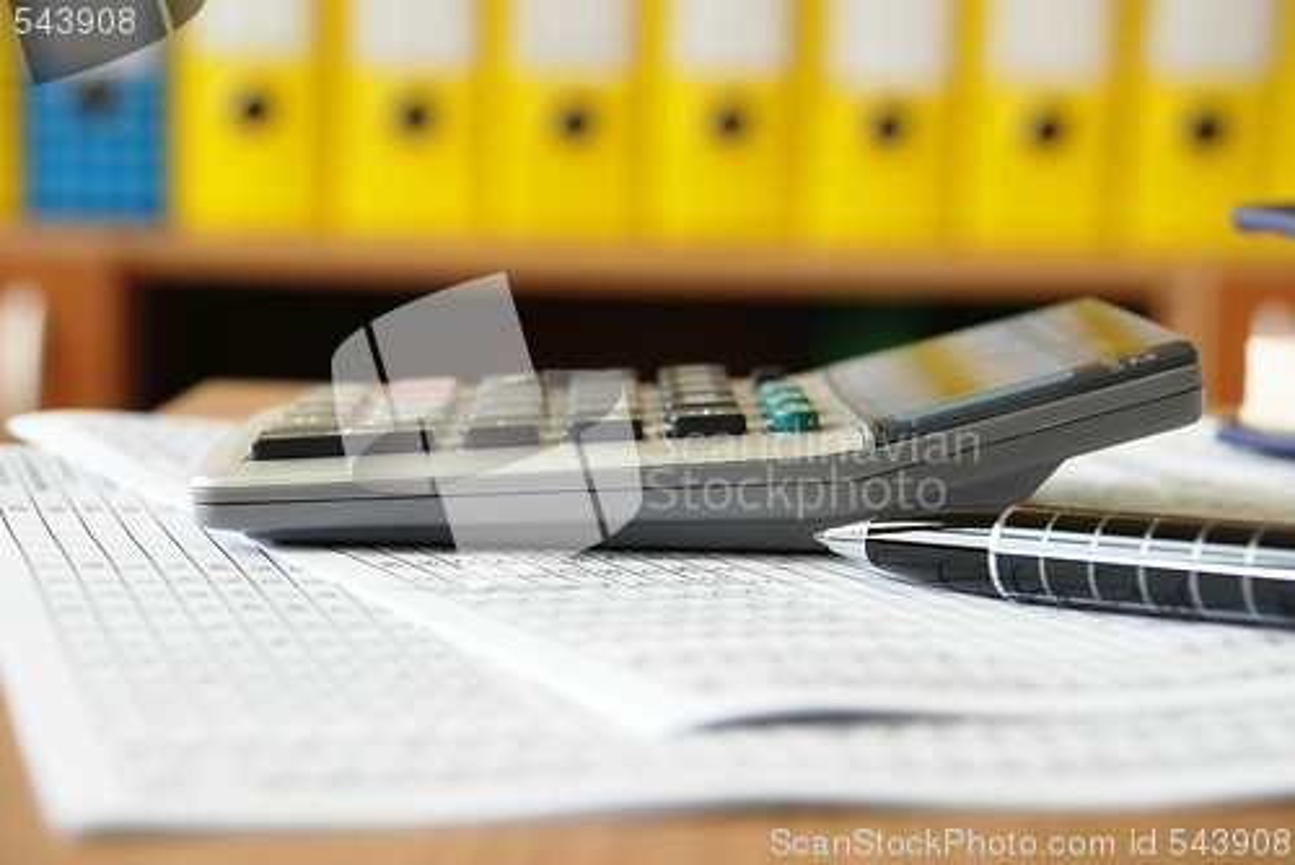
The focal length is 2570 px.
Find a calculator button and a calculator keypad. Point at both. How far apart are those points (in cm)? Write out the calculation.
Calculator button: pixel (337, 441), depth: about 34.1 cm
Calculator keypad: pixel (537, 410), depth: about 35.5 cm
Difference in the image plane: about 2.6 cm
Depth difference = 35.5 - 34.1 = 1.4 cm
Distance = sqrt(difference in the image plane^2 + depth difference^2) = sqrt(2.6^2 + 1.4^2) = 3.0 cm
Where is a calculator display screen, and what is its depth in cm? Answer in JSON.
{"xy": [1003, 366], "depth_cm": 35.7}
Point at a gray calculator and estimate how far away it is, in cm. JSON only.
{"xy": [705, 438], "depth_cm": 34.0}
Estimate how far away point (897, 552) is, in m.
0.318
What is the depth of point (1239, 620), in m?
0.299
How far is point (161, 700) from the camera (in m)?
0.264
